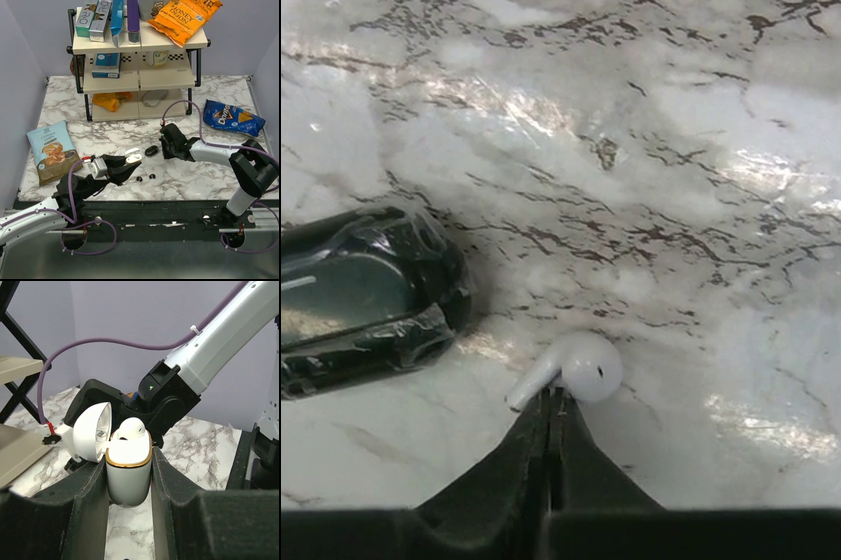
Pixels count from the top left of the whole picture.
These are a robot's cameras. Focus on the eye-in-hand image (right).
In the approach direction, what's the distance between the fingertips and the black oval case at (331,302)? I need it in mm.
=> 6 millimeters more.
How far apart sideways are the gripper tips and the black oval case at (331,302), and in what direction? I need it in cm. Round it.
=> 5 centimeters left, approximately.
